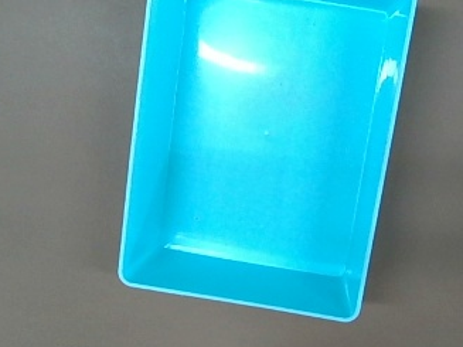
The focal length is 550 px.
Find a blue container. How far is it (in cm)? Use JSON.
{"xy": [265, 135], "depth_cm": 61.1}
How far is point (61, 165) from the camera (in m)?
0.63
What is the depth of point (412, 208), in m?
0.62
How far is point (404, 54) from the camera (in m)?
0.50
